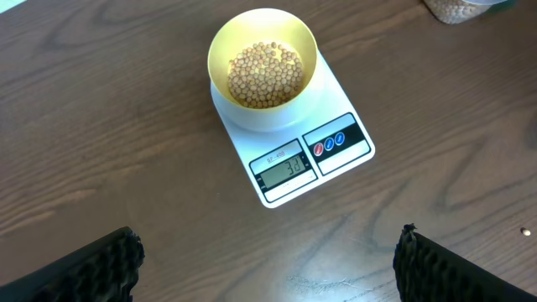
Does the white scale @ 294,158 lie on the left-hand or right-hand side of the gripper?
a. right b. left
a
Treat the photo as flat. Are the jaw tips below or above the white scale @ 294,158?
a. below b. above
a
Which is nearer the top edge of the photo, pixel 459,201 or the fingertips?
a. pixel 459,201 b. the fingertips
a
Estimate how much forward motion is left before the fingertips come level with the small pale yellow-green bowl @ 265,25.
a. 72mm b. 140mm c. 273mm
c
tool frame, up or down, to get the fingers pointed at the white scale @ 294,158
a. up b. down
b
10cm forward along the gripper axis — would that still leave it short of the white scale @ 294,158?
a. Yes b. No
a
